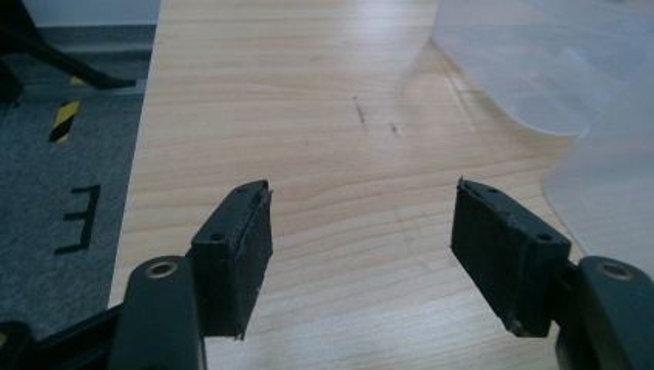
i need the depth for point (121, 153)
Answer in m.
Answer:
That's 0.965 m.
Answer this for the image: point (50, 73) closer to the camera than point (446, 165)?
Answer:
No.
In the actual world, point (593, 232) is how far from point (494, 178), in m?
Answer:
That's roughly 0.059 m.
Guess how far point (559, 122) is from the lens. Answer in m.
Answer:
It's about 0.221 m away.
